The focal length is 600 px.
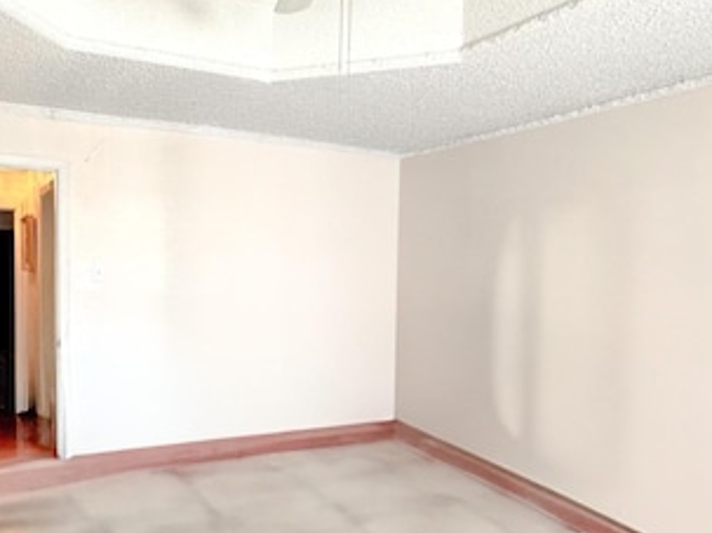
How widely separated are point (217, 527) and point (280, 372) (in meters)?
1.50

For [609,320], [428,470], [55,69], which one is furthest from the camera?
[428,470]

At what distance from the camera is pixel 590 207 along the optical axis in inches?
147

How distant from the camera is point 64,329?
3467 mm

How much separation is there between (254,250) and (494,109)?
5.76 feet

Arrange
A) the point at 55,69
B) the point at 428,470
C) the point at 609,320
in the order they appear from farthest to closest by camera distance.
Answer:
the point at 428,470
the point at 609,320
the point at 55,69

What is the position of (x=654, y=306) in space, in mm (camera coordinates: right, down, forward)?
(1419, 229, 3436)

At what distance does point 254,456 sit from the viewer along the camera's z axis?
14.0 feet

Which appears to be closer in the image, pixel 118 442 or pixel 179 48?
pixel 179 48

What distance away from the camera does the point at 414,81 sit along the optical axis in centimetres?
317

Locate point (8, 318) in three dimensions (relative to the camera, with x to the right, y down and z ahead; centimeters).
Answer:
(-325, 48, 498)

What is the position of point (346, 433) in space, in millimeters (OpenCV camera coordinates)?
(-121, 1345, 4777)

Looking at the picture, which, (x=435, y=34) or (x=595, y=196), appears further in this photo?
(x=595, y=196)

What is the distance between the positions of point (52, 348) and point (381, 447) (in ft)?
8.66

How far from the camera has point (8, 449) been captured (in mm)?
3649

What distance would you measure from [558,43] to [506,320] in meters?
1.90

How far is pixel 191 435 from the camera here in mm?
4006

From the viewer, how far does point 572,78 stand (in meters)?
3.25

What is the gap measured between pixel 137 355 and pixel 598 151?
2977 mm

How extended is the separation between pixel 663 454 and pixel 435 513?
118 cm

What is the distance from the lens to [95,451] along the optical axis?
11.7 ft

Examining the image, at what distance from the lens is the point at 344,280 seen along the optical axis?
4.80 meters

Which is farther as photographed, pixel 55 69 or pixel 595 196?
pixel 595 196
